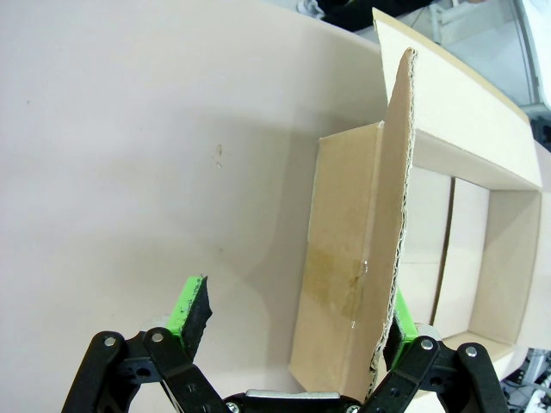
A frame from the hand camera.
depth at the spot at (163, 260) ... 27 cm
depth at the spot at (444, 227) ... 39 cm
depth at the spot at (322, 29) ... 31 cm
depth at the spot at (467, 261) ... 42 cm
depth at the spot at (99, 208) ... 24 cm
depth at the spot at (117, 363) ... 8 cm
